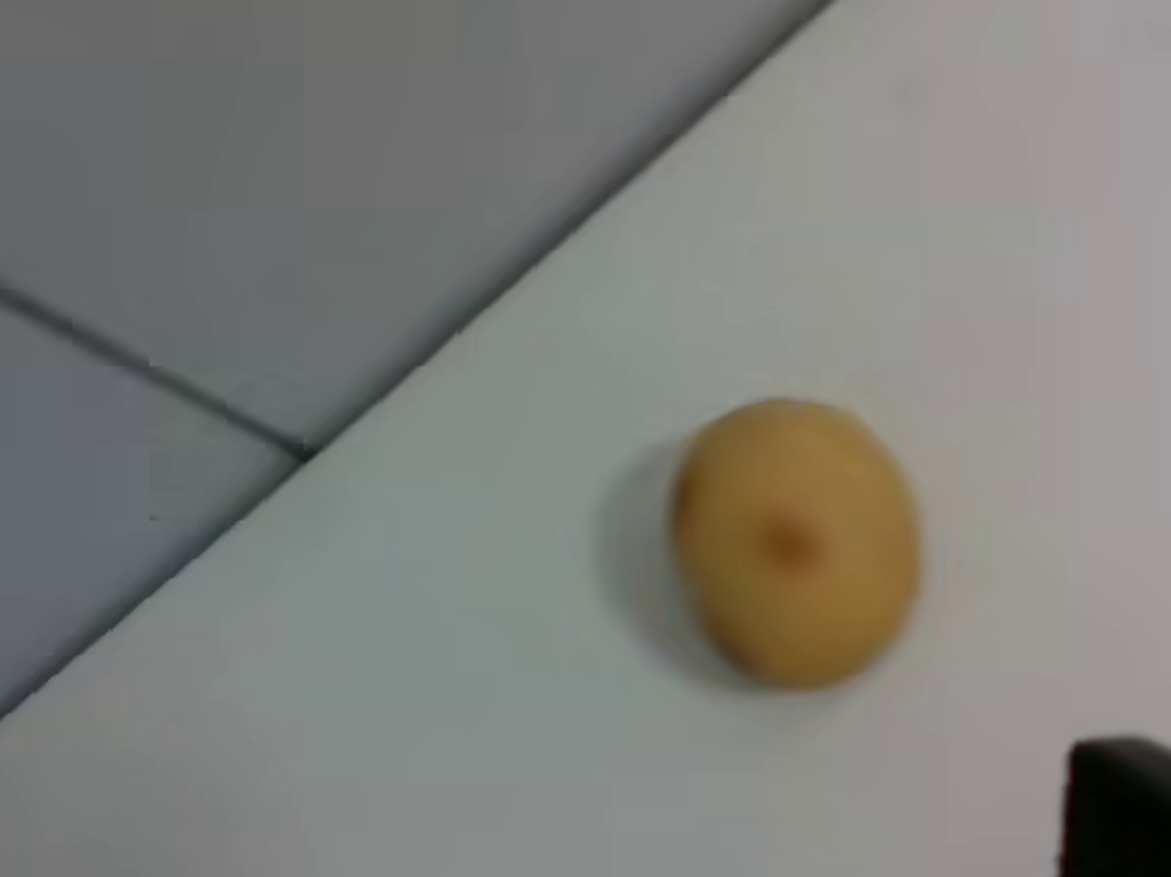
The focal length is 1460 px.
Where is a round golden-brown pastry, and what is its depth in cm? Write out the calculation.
Pixel: (791, 504)
Edges: (796, 401), (796, 687)
Apparent span = 687 - 401 = 286 px
Actual span ≈ 7.3 cm
Depth = focal length · actual span / apparent span = 1460 · 7.3 / 286 = 37.3 cm
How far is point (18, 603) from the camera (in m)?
0.461
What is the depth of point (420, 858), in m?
0.438
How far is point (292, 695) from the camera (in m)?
0.462
